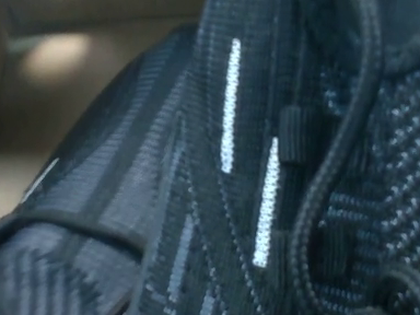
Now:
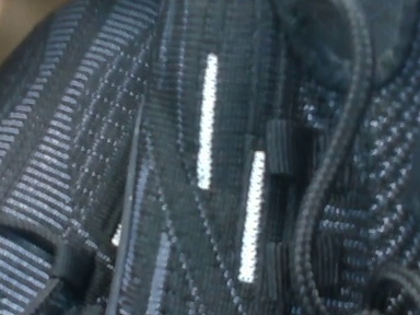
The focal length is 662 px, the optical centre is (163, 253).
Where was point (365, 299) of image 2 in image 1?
moved
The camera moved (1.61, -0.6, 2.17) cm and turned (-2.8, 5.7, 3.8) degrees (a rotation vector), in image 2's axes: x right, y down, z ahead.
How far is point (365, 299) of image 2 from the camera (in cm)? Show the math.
Match in image 1: it moved, so can't triangulate
Estimated depth ≈ 11.7 cm
